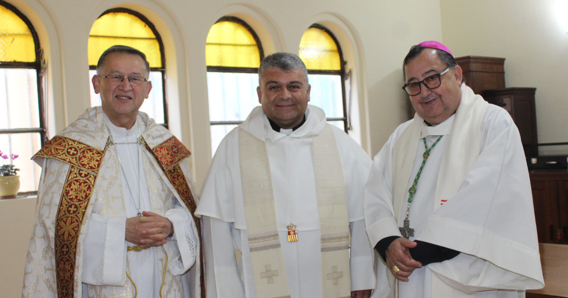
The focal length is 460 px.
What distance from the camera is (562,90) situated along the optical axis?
22.8ft

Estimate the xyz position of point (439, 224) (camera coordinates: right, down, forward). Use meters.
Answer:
(0.69, 0.33, 2.04)

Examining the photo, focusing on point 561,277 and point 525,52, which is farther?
point 525,52

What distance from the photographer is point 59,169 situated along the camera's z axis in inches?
95.6

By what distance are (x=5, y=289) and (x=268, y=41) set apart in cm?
429

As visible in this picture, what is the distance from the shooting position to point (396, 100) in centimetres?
753

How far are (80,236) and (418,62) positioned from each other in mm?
1903

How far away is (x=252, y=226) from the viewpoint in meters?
2.54

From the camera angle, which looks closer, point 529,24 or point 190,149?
point 190,149

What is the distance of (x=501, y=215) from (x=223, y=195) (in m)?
1.42

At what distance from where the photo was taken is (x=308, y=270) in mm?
2529

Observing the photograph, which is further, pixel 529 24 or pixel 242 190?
pixel 529 24

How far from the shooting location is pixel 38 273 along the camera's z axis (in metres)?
2.33

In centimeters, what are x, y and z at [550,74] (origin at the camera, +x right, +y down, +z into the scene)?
(409, -114, 712)

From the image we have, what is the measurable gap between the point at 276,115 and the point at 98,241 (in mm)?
1140

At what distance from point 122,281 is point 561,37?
721 centimetres

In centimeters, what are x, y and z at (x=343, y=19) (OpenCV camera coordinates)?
(91, -197, 707)

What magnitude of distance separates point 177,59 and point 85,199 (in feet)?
11.5

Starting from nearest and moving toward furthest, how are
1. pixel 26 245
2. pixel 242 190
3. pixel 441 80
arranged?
pixel 441 80 → pixel 242 190 → pixel 26 245

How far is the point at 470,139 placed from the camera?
2150mm

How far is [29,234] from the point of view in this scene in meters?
4.61

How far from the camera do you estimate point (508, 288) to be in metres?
2.02

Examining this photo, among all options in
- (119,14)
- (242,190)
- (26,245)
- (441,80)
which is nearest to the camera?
(441,80)
